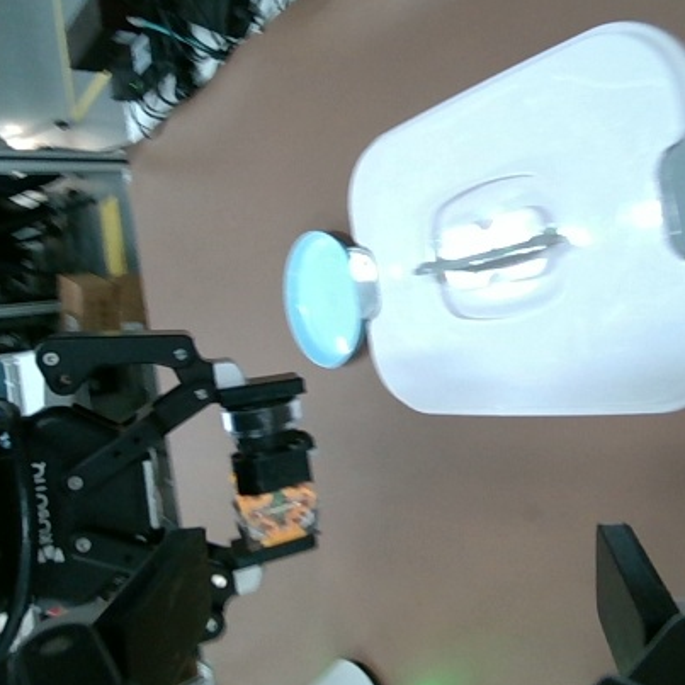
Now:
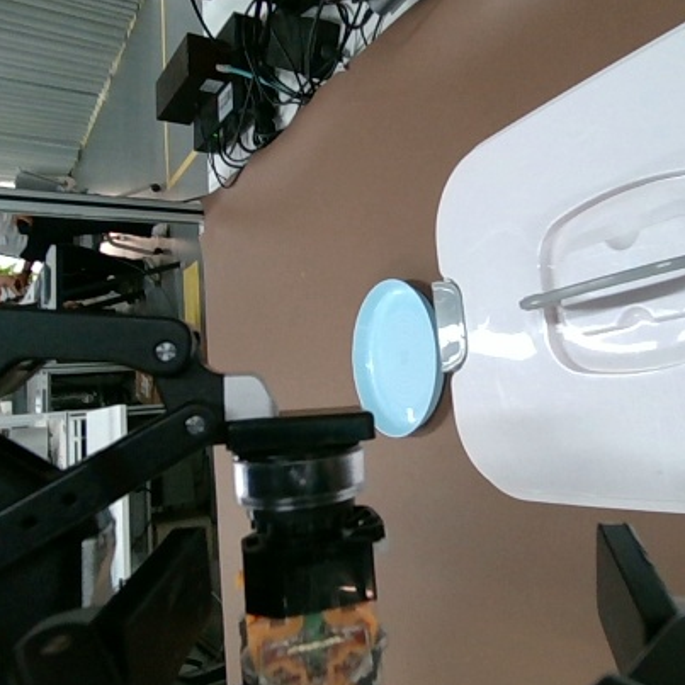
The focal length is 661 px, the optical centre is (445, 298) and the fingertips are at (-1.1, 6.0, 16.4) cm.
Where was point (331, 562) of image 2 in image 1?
[285, 463]
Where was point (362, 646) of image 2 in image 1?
[306, 508]
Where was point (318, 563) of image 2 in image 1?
[277, 464]
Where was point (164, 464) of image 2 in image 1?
[183, 417]
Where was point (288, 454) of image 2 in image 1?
[255, 405]
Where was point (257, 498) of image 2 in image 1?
[239, 431]
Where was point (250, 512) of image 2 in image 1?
[236, 439]
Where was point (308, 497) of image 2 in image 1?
[268, 428]
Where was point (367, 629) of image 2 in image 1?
[309, 498]
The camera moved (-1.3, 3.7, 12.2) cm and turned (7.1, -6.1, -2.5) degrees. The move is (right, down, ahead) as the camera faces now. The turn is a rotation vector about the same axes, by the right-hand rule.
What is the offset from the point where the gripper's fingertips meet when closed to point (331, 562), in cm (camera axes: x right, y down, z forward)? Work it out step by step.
In image 1: (285, 463)
Lens distortion: small, but there's too little parallax to triangulate reliably
Depth by eye ≈ 15.8 cm
Right of the camera = (x - centre x) · depth / focal length = (331 - 445) · 15.8 / 661 = -2.7 cm
Down from the camera = (y - centre y) · depth / focal length = (562 - 298) · 15.8 / 661 = 6.3 cm
From the fingertips = (right, down, depth) - fingertips = (-2.7, 6.3, 15.8) - (-1.1, 6.0, 16.4) = (-1.6, 0.3, -0.6) cm
Would closing now pinch that exact spot? yes
